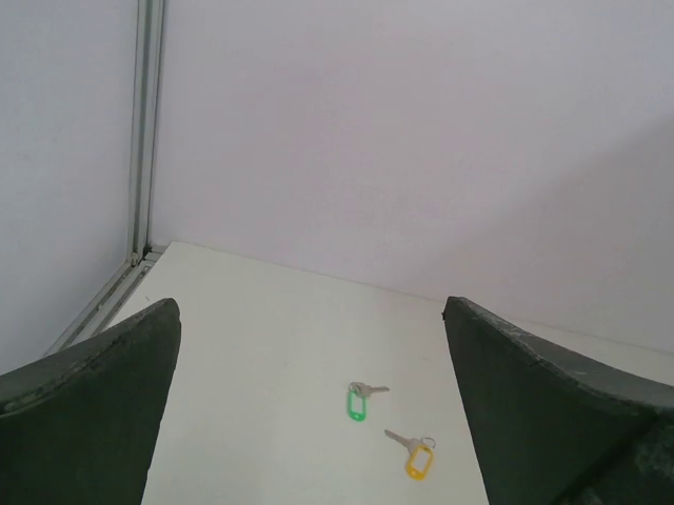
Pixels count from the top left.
Pick the farther one: the spot at pixel column 276, row 410 or the spot at pixel column 279, row 57.
The spot at pixel column 279, row 57
How far away from the viewer does the green-tagged key near column 356, row 401 sit? No need to be exact. Write numbers in words.
Five hundred seventy-six millimetres
Check whether the distance from the camera to the spot at pixel column 431, row 359 is below 1600 millimetres.
Yes
The spot at pixel column 368, row 26 is how far from the camera? No need to be exact. Write numbers in words.
Six hundred thirty-four millimetres
Where along the depth axis is the spot at pixel column 70, row 321, counting from the camera? No need to be exact. Write numbers in words.
Six hundred nine millimetres
Are the camera and the orange-tagged key near column 415, row 457 less than 900 millimetres apart?
Yes
